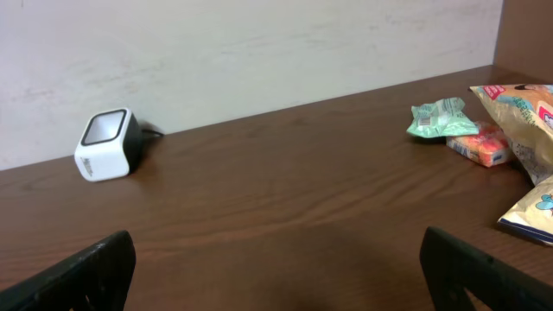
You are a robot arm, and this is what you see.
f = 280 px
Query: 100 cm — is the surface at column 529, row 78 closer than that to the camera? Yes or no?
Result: Yes.
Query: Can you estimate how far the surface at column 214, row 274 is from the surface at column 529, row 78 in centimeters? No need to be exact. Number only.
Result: 68
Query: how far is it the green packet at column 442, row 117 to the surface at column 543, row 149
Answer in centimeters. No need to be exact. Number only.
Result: 14
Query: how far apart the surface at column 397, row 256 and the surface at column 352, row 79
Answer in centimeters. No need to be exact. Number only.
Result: 43
